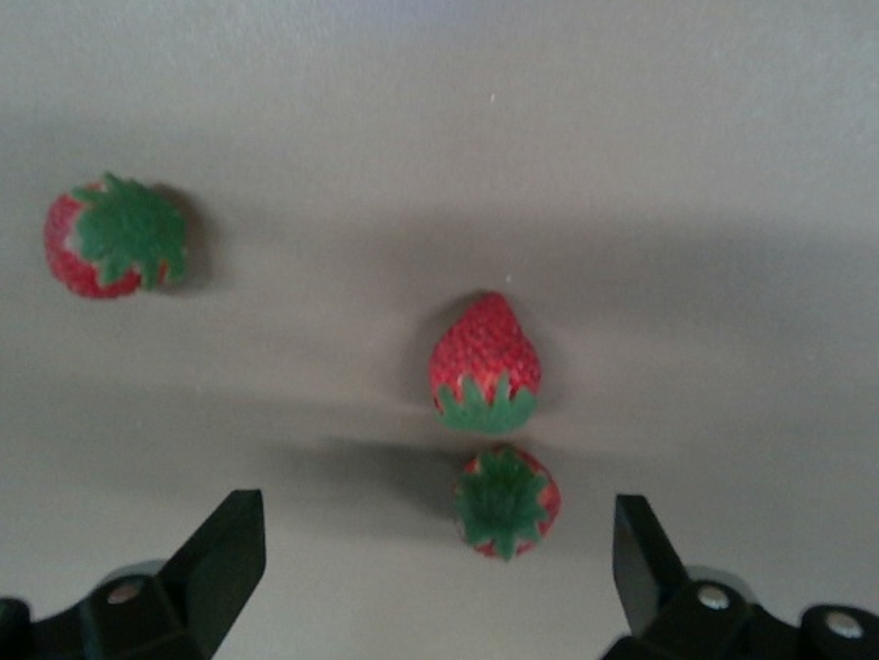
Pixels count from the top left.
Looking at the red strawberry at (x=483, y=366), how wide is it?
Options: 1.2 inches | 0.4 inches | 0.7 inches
1.2 inches

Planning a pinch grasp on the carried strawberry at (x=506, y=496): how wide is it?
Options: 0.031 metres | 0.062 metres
0.031 metres

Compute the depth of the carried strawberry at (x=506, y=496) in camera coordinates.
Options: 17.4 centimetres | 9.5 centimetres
17.4 centimetres

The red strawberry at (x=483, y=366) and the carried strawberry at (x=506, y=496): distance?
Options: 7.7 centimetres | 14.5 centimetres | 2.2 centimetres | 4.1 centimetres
4.1 centimetres

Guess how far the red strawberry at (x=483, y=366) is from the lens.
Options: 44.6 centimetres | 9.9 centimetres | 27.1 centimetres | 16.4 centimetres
16.4 centimetres

